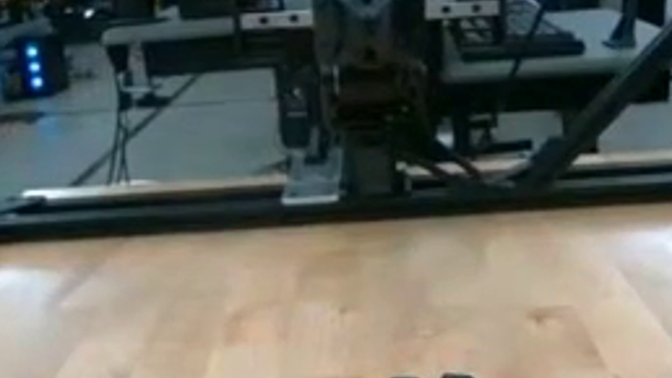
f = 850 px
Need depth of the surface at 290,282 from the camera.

62.6 centimetres

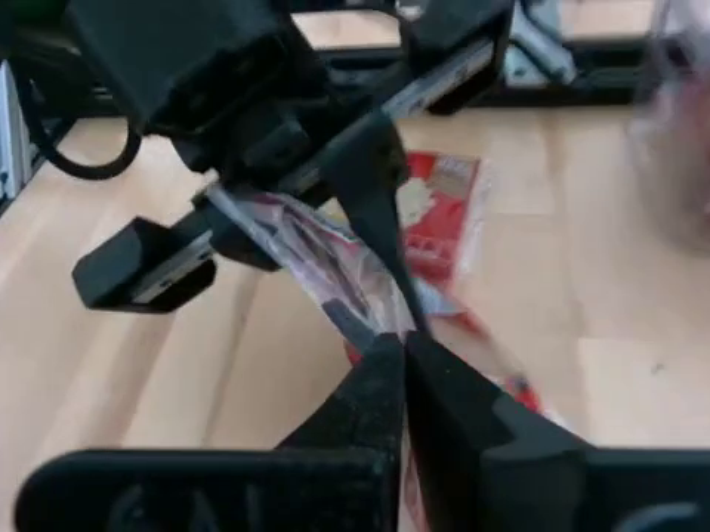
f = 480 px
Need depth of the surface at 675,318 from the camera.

25.4 centimetres

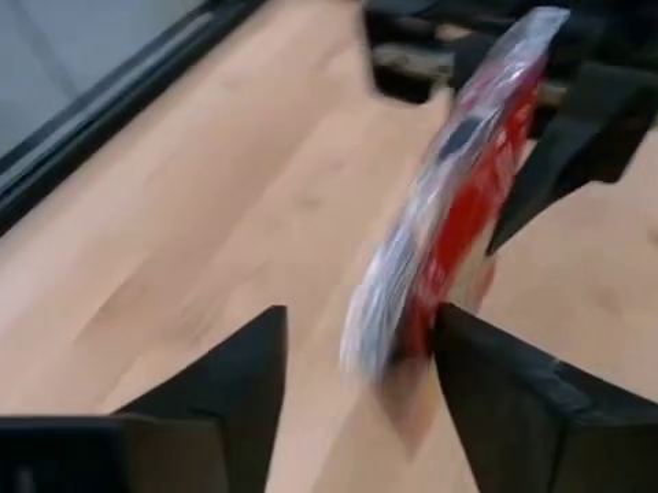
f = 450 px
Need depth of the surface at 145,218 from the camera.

35.7 centimetres

